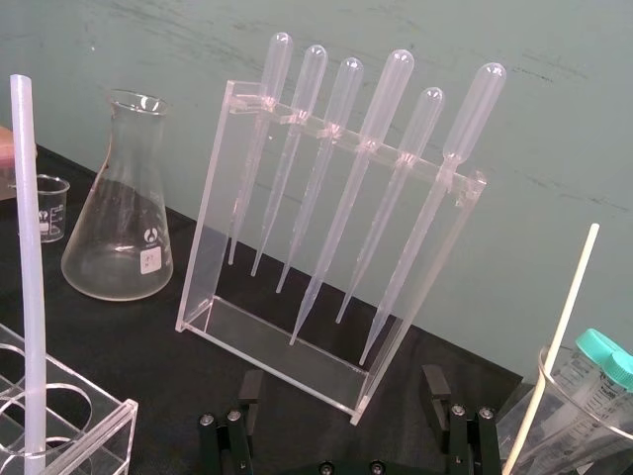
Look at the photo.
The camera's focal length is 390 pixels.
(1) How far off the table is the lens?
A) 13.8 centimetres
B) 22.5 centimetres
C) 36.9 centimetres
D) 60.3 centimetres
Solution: B
